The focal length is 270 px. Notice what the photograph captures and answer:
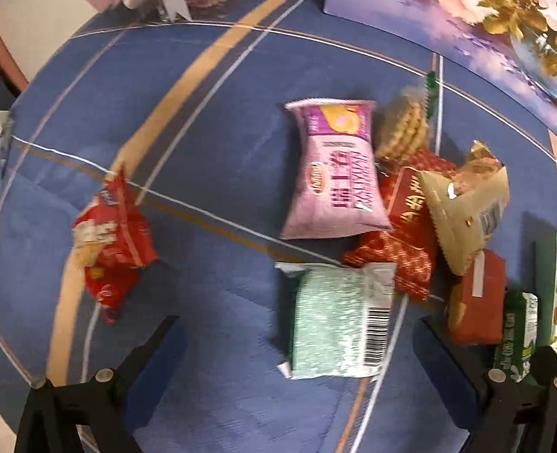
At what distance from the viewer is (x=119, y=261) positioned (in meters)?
0.128

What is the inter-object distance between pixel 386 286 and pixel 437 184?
0.066 metres

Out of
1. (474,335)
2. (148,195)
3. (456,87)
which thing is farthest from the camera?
(456,87)

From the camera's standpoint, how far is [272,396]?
142mm

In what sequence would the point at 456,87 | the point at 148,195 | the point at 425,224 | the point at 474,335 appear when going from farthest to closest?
the point at 456,87
the point at 148,195
the point at 425,224
the point at 474,335

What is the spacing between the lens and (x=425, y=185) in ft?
0.452

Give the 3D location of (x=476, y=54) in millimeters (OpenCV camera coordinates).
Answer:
(240, -221, 214)

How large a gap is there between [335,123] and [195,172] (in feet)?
0.346

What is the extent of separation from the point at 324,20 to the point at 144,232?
31.7 centimetres

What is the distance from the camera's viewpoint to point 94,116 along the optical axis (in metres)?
0.221

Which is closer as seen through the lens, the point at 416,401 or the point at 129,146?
the point at 416,401

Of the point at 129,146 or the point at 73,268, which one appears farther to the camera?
the point at 129,146

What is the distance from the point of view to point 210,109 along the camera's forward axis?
0.211 m

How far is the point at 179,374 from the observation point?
0.480ft

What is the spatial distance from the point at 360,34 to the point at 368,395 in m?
0.360

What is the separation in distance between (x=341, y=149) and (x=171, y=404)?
0.643ft

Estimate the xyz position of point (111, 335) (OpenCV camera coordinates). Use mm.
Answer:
(-121, 75, 154)

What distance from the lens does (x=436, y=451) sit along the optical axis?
0.387ft

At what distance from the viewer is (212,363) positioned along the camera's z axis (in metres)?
0.149

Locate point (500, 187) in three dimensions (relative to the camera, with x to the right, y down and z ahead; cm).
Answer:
(15.1, -2.9, 13.7)

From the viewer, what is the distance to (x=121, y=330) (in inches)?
6.12
